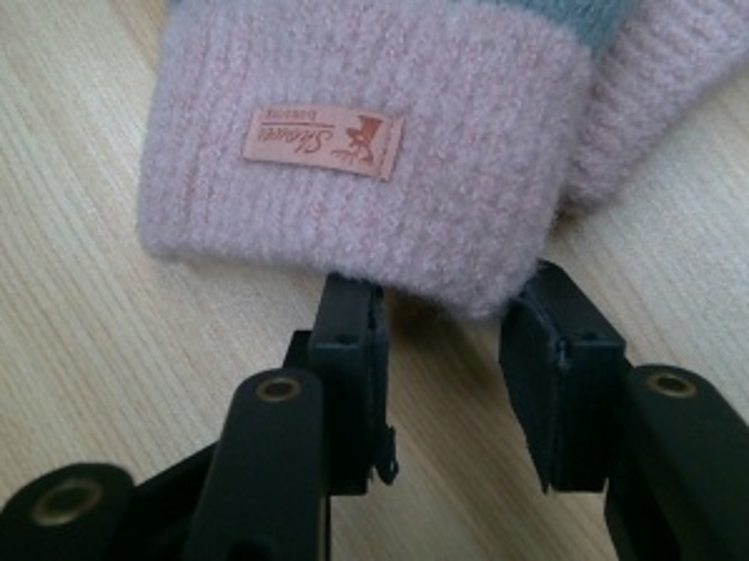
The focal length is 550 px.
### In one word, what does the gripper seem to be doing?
Grasping

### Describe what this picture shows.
A black two-jawed gripper is at a fuzzy knitted item lying on a surface with a light wood grain.

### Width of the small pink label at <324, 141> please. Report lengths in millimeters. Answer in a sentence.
For the small pink label at <324, 141>, the width is 11 mm.

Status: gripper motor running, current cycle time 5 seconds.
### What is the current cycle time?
5 seconds

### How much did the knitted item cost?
I can't tell its price from the photo.

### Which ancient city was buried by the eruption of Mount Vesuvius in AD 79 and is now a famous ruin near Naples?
Pompeii

